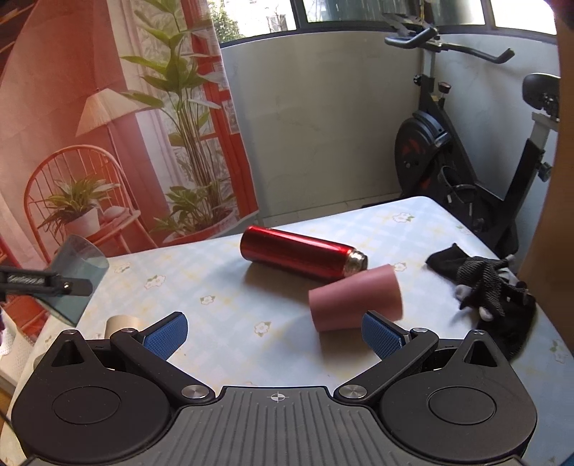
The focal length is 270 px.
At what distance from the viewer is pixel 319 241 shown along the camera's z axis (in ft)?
1.33

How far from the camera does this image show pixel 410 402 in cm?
4.9

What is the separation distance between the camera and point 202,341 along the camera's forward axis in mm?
358

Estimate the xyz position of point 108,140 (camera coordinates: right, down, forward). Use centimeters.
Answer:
(-62.9, -39.7, 76.3)

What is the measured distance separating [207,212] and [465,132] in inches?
53.27

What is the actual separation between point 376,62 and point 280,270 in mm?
1390

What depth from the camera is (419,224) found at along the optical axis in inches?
19.12

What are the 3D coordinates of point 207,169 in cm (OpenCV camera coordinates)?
(-32.0, -34.8, 108.9)

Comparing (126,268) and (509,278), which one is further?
(126,268)

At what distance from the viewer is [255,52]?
3.549 feet

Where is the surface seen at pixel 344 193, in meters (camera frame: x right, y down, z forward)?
(0.394, -0.350, 1.624)

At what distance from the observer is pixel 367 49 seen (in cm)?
110.3

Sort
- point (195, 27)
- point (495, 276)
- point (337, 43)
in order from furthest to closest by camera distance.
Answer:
point (337, 43), point (195, 27), point (495, 276)

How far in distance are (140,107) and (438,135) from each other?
1204mm

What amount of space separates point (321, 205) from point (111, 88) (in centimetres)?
133.2

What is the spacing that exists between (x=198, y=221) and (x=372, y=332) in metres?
1.15

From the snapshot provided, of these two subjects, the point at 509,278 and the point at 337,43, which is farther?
the point at 337,43

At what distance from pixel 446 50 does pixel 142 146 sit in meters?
1.29

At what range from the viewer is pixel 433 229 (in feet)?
1.54

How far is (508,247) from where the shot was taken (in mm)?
728

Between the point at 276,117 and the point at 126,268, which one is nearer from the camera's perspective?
the point at 126,268

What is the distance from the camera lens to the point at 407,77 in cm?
119.4

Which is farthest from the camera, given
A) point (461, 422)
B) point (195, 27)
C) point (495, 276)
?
point (195, 27)
